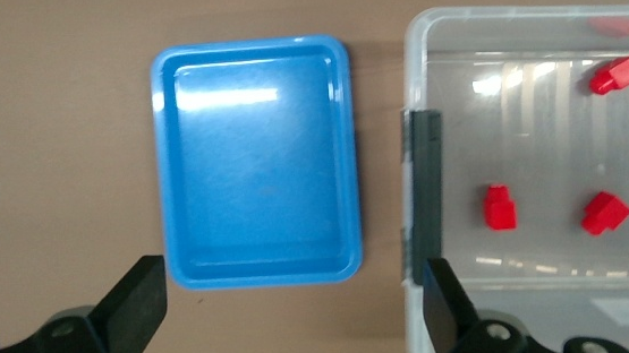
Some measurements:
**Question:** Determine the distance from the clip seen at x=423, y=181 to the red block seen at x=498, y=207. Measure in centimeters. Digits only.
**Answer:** 19.3

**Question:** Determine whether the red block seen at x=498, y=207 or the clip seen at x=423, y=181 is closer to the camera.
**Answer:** clip

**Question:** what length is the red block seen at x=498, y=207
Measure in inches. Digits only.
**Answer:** 2.4

